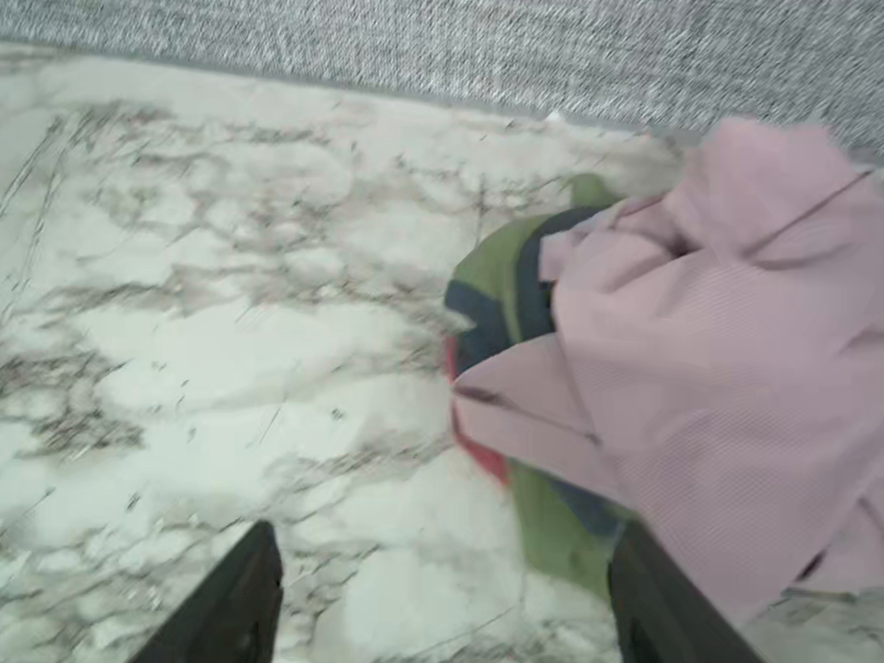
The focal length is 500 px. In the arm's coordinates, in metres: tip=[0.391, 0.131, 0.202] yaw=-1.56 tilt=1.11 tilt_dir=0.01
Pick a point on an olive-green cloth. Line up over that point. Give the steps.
Olive-green cloth: at (554, 533)
Spot straight below the gripper: (444, 622)
Gap right in the image ~ 0.053 m
Gap up in the image ~ 0.031 m
Image right, in the arm's axes = (cos(yaw), sin(yaw)) = (cos(-1.56), sin(-1.56)) = (0.011, -1.000)
Image up, in the arm's axes = (-sin(yaw), cos(yaw)) = (1.000, 0.011)
Move = gap right * image right + gap up * image up = 0.053 * (0.011, -1.000) + 0.031 * (1.000, 0.011) = (0.032, -0.053) m
New position = tip + move = (0.391, 0.131) + (0.032, -0.053) = (0.423, 0.078) m
Length of the move = sqrt(0.032**2 + (-0.053)**2) = 0.062 m
Lined up to begin with (within 0.02 m)? 0.062 >= 0.02, so no
